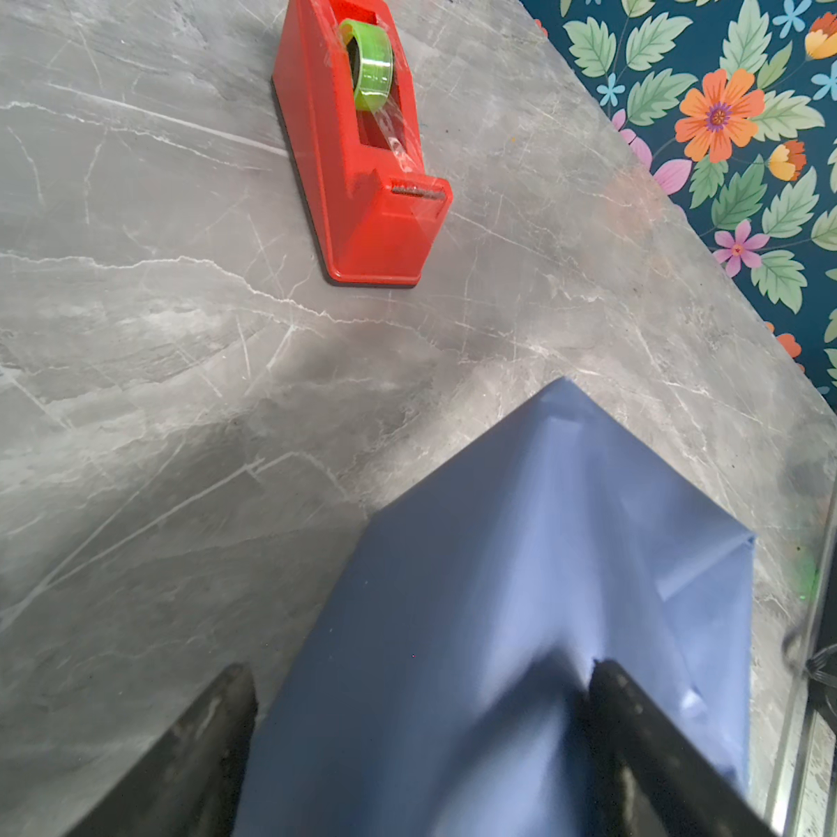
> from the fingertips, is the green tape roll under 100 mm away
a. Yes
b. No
b.
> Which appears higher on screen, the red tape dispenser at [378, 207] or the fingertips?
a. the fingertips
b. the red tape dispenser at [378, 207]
b.
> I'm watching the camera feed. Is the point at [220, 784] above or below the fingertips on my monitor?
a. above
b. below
b.
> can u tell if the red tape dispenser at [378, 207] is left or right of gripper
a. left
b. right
a.
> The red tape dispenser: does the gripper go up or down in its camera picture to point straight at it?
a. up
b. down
a.
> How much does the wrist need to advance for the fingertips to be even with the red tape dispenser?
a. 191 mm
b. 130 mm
a.
